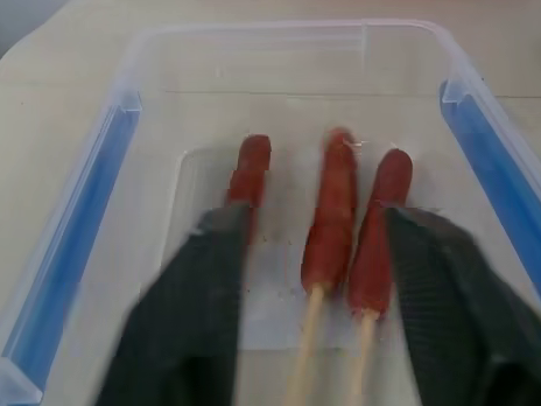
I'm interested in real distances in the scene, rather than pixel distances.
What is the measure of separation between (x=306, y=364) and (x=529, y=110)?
0.201 metres

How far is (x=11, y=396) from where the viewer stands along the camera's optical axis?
121 millimetres

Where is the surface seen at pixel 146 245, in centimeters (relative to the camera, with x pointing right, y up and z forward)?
(-5.1, -1.8, 19.2)

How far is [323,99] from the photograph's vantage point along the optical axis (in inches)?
10.73

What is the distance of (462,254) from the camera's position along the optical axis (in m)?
0.071

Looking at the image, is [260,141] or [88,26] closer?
[260,141]

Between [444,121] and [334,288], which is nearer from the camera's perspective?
[334,288]

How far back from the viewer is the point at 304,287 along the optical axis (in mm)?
172

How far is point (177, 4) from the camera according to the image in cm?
40.3

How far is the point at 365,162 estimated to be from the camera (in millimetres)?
226

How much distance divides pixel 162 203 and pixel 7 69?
19.9 centimetres

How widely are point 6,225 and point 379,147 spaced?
0.180 m

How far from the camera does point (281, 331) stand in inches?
6.36

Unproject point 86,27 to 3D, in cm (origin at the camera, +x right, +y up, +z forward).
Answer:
(-15.0, 14.4, 37.3)

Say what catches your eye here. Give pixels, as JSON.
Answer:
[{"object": "clear plastic tray", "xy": [462, 84]}]

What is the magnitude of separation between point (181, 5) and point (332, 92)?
0.199 meters

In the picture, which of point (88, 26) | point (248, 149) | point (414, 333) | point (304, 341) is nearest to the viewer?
point (414, 333)

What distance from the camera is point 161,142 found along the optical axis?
24.2 cm
